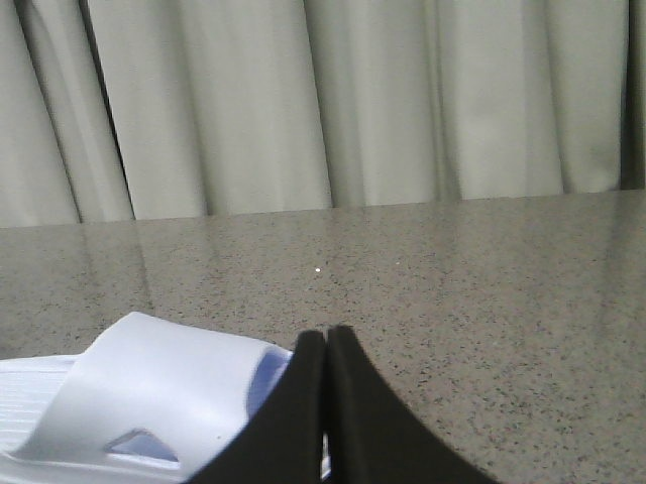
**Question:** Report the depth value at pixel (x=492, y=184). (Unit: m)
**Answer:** 0.638 meters.

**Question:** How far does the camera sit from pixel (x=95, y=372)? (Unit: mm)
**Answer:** 228 millimeters.

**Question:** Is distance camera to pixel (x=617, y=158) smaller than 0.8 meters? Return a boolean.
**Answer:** true

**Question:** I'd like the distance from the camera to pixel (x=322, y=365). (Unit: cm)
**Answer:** Looks like 9.4 centimeters.

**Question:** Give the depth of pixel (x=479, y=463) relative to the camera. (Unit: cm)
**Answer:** Looks like 22.6 centimeters.

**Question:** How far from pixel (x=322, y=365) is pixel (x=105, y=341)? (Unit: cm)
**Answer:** It's about 18.5 centimeters.

